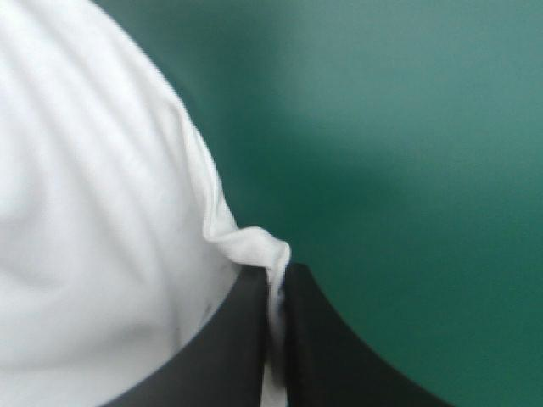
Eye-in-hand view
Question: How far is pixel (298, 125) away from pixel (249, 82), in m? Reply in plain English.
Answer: It comes to 0.018 m.

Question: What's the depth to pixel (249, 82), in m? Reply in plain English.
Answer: The depth is 0.111 m.

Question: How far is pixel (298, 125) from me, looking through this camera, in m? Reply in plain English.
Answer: It's about 0.117 m away.

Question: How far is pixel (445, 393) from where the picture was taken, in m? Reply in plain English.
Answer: Its depth is about 0.162 m.

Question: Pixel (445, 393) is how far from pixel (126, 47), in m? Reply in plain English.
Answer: Roughly 0.164 m.

